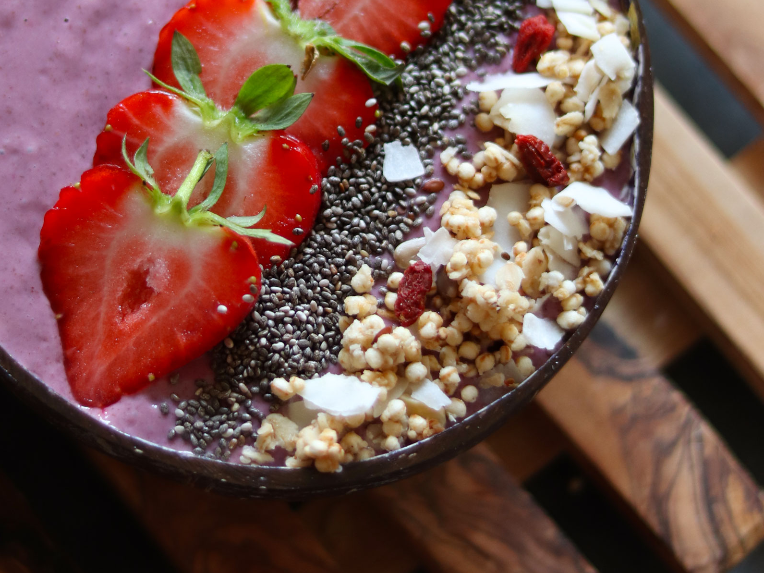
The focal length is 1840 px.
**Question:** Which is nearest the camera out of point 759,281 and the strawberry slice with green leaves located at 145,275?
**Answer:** The strawberry slice with green leaves located at 145,275.

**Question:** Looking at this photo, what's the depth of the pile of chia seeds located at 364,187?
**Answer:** 31.6 cm.

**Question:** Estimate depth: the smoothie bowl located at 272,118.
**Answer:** 30.8 cm.

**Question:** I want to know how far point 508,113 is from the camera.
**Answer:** 31.7 cm.

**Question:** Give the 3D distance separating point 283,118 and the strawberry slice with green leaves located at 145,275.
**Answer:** 3.5 cm.

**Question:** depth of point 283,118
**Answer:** 30.8 cm.

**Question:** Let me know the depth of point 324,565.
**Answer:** 35.0 cm.

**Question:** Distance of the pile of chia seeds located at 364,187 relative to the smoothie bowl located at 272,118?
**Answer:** 2.1 cm.

